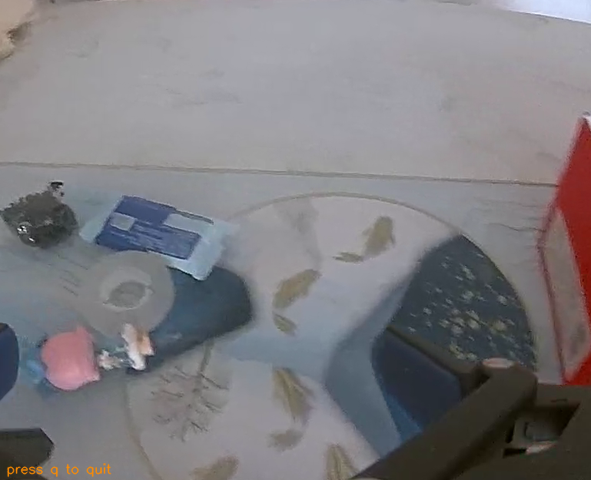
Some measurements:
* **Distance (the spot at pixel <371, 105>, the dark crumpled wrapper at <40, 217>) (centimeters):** 27.6
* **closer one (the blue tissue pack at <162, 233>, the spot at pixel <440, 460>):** spot at pixel <440, 460>
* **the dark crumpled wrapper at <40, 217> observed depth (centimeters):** 35.6
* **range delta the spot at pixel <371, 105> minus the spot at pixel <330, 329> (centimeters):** 13.7
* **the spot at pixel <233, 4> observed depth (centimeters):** 59.7
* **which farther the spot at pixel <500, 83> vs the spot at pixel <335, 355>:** spot at pixel <500, 83>
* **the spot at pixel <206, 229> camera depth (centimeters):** 36.2
